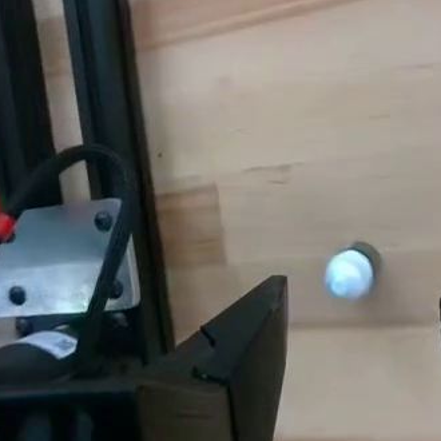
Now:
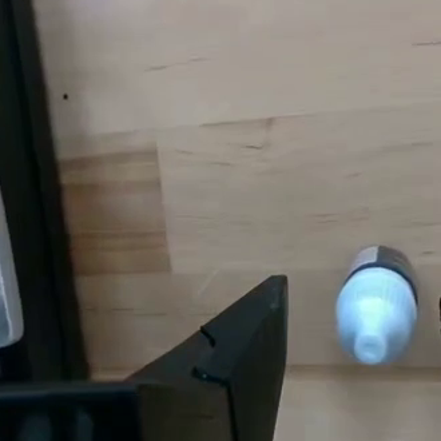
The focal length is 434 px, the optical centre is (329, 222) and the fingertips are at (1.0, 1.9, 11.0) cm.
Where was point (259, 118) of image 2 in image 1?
[281, 164]
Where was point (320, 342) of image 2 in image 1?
[321, 304]
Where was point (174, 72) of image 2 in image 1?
[227, 138]
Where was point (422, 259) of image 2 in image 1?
[386, 249]
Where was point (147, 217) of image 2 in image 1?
[210, 229]
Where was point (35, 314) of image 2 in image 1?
[144, 291]
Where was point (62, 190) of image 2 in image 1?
[157, 213]
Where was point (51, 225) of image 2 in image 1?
[152, 235]
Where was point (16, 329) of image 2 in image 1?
[137, 297]
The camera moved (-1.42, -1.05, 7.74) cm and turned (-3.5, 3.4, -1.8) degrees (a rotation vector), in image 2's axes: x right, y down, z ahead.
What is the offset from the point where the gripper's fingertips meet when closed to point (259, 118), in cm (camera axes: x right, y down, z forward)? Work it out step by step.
Same point in image 1: (281, 164)
Lens distortion: small
Without the rotation = (281, 164) rotated by (3.5, -3.4, 1.8) degrees = (256, 134)
Shift in y = 134 - 118 = 16 px
Pixels from centre = 134 - 222 = -88 px
Depth = (focal length * move down - pixels from centre * move ahead) / shift = (434 * (-1.05) - (-88) * 7.74) / 16 = (-455.7 - (-681.12)) / 16 = 225.42 / 16 = 14.1 cm
Right of the camera = (x - centre x) * depth / focal length = (259 - 329) * 14.1 / 434 = -2.3 cm
Down from the camera = (y - centre y) * depth / focal length = (118 - 222) * 14.1 / 434 = -3.4 cm
From the fingertips = (right, down, depth) - fingertips = (-2.3, -3.4, 14.1) - (1.0, 1.9, 11.0) = (-3.3, -5.3, 3.1) cm
Would closing now pinch that exact spot? no
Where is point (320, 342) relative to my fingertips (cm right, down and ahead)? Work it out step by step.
Same point in image 1: (321, 304)
Lens distortion: small
Without the rotation = (321, 304) rotated by (3.5, -3.4, 1.8) degrees = (293, 276)
Shift in y = 276 - 342 = -66 px
Pixels from centre = 276 - 222 = 54 px
Depth = (focal length * move down - pixels from centre * move ahead) / shift = (434 * (-1.05) - 54 * 7.74) / (-66) = (-455.7 - 417.96) / (-66) = -873.66 / (-66) = 13.2 cm
Right of the camera = (x - centre x) * depth / focal length = (320 - 329) * 13.2 / 434 = -0.3 cm
Down from the camera = (y - centre y) * depth / focal length = (342 - 222) * 13.2 / 434 = 3.6 cm
From the fingertips = (right, down, depth) - fingertips = (-0.3, 3.6, 13.2) - (1.0, 1.9, 11.0) = (-1.3, 1.7, 2.2) cm
Would closing now pinch that exact spot? no
